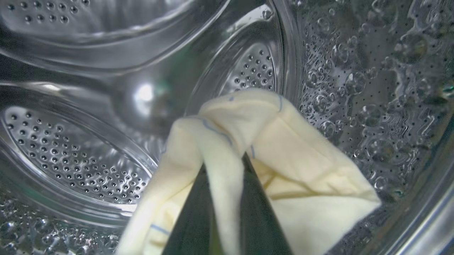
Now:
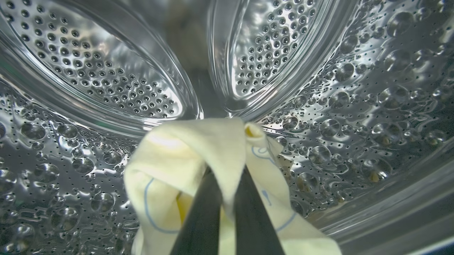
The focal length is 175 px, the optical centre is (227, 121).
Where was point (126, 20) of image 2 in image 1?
[125, 134]
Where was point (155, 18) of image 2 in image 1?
[149, 132]
